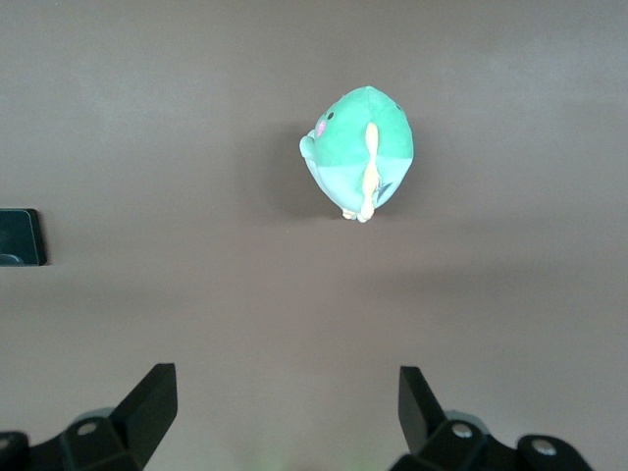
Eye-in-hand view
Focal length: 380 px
Camera distance of the surface at <342, 123>?
[1] 17.3 cm
[2] 36.9 cm
[3] 8.1 cm
[4] 3.8 cm
-> [2]
Looking at this photo, what's the depth of the surface at <113, 334>?
[1] 59.6 cm
[2] 27.3 cm
-> [1]
I want to know how far the surface at <113, 334> is from the surface at <251, 434>.
[1] 28.4 cm
[2] 62.0 cm
-> [1]
What's the range from the camera to the surface at <251, 434>?
[1] 232.1 cm
[2] 122.4 cm
[3] 64.5 cm
[4] 440.1 cm
-> [3]
